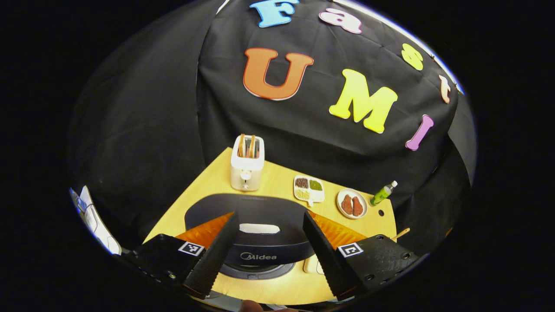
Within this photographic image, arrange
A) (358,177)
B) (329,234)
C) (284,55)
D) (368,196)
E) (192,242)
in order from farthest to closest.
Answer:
(358,177), (368,196), (284,55), (329,234), (192,242)

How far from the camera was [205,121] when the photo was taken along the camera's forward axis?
718mm

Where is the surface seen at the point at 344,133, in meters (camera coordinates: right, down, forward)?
(0.343, -0.138, 0.630)

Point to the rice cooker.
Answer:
(256,216)

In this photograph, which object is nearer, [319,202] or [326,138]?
[319,202]

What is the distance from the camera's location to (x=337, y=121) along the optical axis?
60.5cm

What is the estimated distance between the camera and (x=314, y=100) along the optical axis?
0.575m

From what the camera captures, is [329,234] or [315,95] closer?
[329,234]

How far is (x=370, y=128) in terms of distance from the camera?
22.77 inches

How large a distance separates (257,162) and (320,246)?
385 mm

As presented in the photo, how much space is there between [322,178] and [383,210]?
0.448 meters

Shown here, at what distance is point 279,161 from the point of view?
77.0 cm

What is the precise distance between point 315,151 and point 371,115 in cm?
37.5

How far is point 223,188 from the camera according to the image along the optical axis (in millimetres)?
506

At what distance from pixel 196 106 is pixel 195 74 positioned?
218mm

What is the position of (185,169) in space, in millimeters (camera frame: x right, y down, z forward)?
(-610, 91, 783)

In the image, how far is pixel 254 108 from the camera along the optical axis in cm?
63.8

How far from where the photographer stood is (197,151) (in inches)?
32.19
